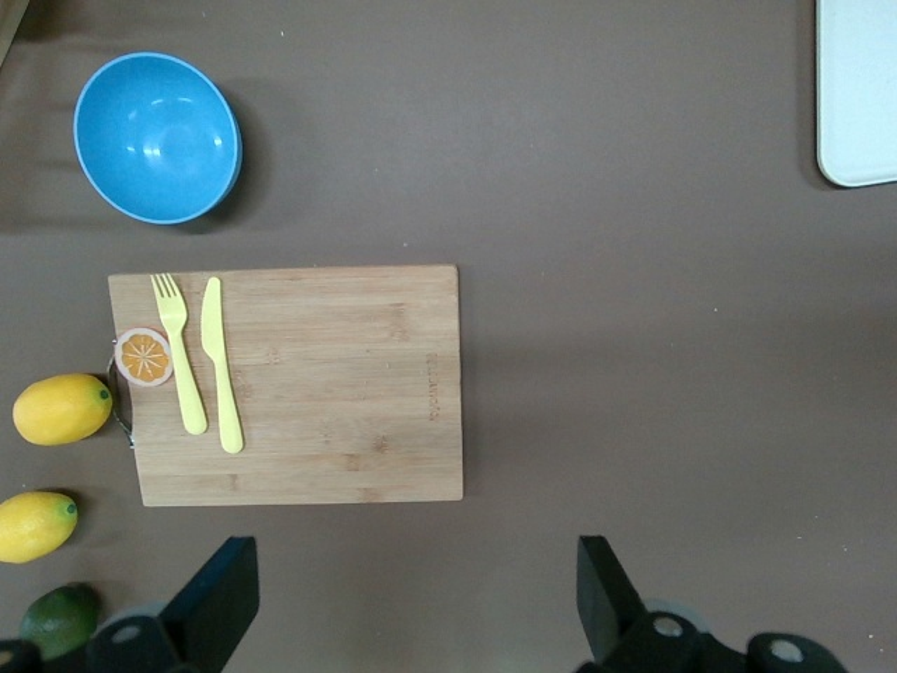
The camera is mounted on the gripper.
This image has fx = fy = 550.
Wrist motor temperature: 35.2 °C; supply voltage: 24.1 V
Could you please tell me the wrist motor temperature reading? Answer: 35.2 °C
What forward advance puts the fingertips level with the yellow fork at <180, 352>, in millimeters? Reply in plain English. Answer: Approx. 358 millimeters.
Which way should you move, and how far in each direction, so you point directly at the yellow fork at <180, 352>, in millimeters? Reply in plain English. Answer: 253 millimeters left and 21 millimeters up should do it.
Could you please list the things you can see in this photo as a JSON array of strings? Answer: ["blue bowl", "wooden cutting board", "yellow fork", "yellow knife", "citrus slice", "two yellow lemons", "dark green fruit", "white tray", "black gripper fingers"]
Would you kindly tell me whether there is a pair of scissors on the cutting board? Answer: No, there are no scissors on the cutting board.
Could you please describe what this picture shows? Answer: A grey surface is seen from above with a wooden cutting board holding a yellow fork, a yellow knife and a citrus slice, surrounded by a blue bowl, lemons, a dark green fruit, a white tray and black gripper fingers.
